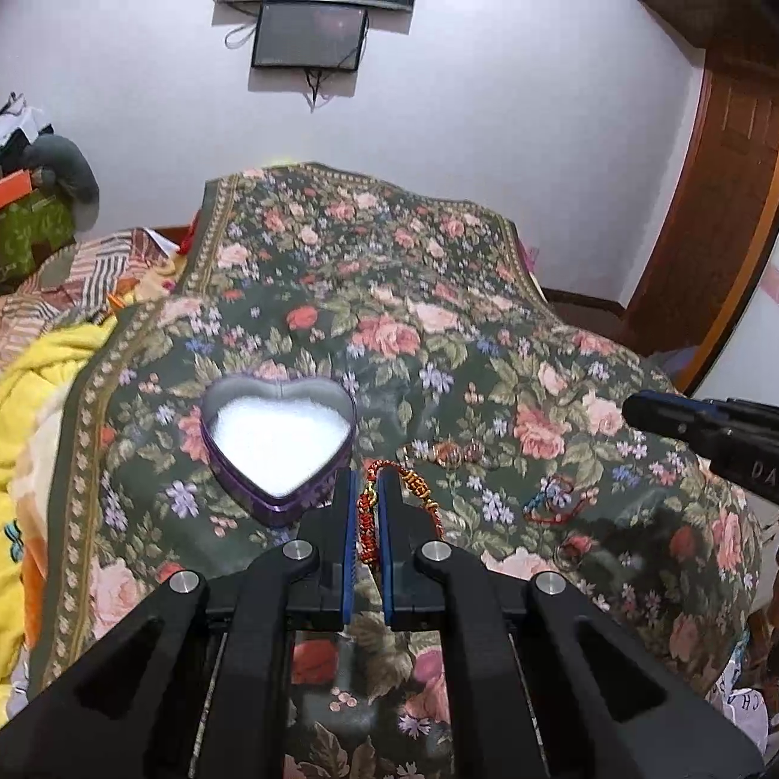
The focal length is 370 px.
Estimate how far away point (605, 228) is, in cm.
164.4
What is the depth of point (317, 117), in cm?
115.6
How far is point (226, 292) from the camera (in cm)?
34.6
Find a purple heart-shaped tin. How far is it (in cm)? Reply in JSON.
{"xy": [269, 509], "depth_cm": 18.5}
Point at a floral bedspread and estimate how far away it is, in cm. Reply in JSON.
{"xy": [386, 290], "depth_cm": 38.3}
